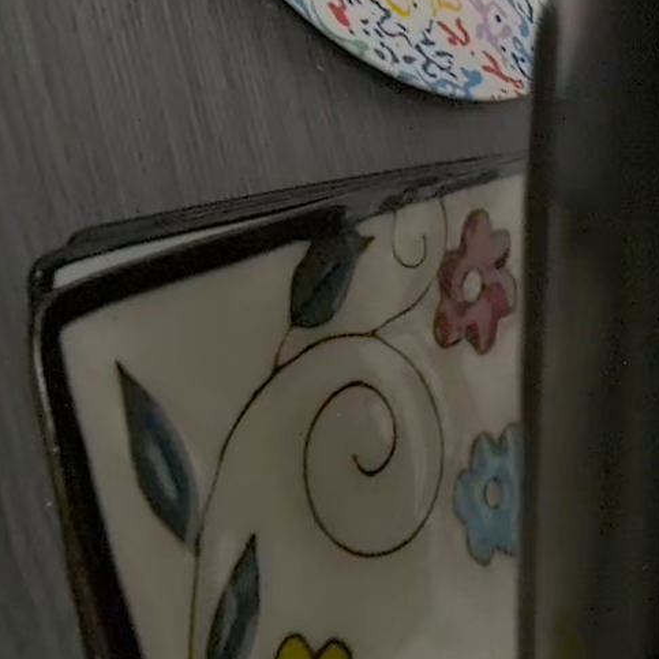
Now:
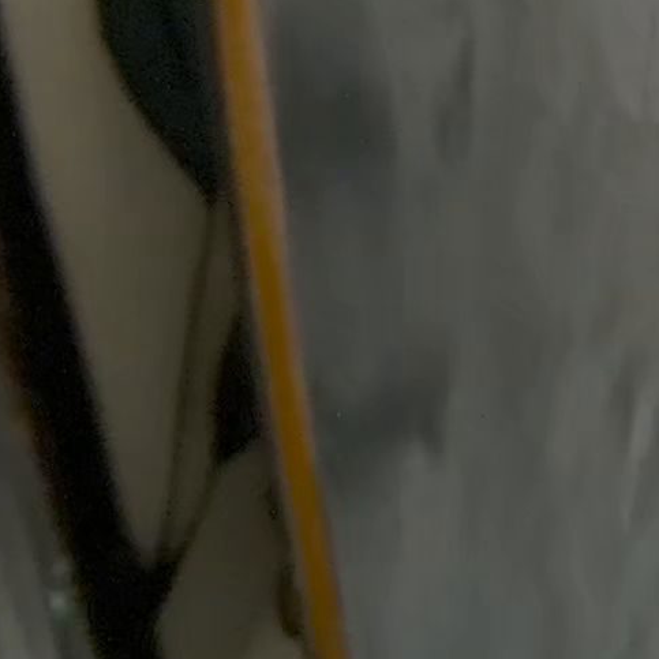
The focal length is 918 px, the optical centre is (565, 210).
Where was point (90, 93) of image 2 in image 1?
[134, 514]
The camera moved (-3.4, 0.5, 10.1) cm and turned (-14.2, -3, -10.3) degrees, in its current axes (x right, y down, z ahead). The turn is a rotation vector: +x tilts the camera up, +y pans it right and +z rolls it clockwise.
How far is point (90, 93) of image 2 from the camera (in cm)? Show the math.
Match in image 1: (134, 514)
Lens distortion: small, but non-square pixels can throw off triangulation
Depth ≈ 8.5 cm
